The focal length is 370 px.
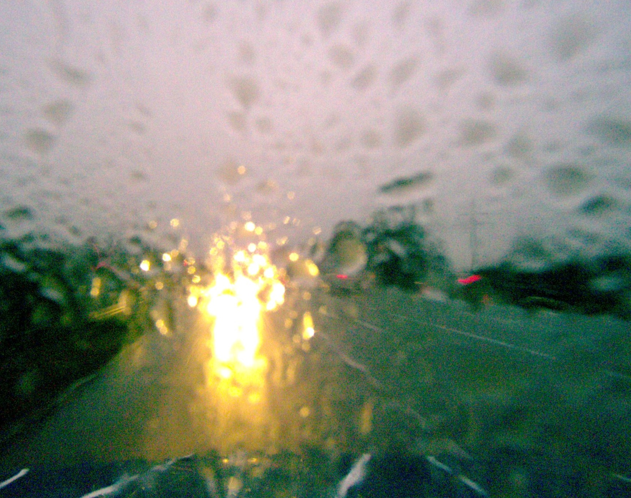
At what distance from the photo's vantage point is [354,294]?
20613mm

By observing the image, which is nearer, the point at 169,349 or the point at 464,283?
the point at 169,349

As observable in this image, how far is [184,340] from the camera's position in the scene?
8.28 meters

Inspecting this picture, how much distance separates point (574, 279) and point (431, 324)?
2579cm

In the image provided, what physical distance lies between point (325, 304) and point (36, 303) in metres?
11.5

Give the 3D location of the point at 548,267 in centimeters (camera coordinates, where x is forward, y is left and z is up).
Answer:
(3617, -1926, -169)

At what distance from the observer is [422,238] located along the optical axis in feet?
198

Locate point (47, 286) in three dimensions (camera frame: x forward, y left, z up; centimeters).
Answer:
(1131, 951, -128)

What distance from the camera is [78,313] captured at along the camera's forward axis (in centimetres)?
1233

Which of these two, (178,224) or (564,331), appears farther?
(178,224)

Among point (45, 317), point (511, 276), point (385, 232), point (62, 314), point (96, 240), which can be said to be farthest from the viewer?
point (385, 232)

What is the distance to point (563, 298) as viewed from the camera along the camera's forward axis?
1221 inches

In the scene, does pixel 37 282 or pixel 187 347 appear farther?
pixel 37 282

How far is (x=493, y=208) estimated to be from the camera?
2.68 m

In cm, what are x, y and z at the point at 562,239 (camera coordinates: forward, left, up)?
(259, -145, 5)

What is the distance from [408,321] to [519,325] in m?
2.71

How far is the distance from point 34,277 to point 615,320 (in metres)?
16.5

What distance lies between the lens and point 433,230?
226 ft

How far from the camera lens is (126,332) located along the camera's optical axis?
859 centimetres

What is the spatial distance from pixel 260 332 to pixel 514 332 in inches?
245

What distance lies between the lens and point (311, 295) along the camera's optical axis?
74.0 feet

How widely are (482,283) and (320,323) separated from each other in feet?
63.2

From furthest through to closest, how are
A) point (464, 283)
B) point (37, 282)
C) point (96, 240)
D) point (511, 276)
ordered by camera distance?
point (511, 276) > point (464, 283) > point (96, 240) > point (37, 282)
